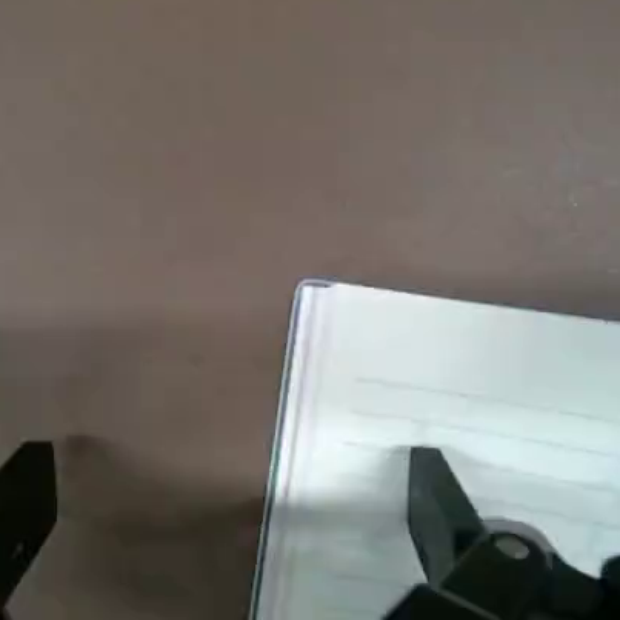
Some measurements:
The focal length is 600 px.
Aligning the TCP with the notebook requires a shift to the right.
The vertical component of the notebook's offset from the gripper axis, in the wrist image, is 1.1 centimetres up.
